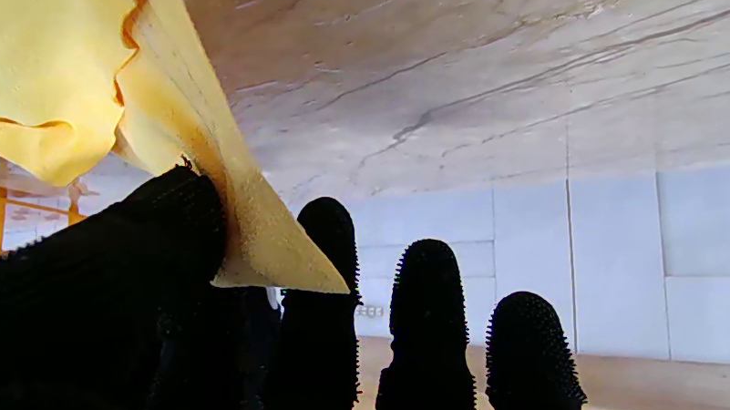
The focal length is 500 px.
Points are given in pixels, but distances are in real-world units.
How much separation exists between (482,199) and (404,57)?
254mm

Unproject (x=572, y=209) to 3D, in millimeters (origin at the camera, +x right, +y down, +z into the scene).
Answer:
(136, 3, 356)

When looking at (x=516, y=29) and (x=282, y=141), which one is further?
(x=282, y=141)

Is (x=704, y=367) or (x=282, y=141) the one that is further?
(x=704, y=367)

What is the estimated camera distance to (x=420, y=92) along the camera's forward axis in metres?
0.174

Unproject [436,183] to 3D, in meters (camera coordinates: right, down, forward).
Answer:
(0.048, -0.015, 0.357)

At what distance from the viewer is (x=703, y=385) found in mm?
305

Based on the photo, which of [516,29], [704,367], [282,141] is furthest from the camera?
[704,367]

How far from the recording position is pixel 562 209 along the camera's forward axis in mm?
359

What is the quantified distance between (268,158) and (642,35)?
17.5 centimetres

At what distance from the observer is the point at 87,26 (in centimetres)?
9.2

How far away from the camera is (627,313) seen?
331 mm

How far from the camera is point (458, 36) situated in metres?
0.135

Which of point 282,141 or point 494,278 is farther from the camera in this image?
point 494,278

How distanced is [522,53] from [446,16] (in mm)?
34

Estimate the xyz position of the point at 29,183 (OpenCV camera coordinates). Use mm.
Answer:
(-239, -16, 326)

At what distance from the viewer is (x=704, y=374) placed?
306mm

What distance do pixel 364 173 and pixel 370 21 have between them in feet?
0.652

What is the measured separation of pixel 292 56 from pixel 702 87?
0.134 metres

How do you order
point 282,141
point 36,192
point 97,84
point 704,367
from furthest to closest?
point 36,192 → point 704,367 → point 282,141 → point 97,84

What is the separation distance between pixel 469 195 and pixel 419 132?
0.580ft

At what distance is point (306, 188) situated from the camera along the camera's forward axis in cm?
35.8

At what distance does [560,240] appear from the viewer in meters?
0.357
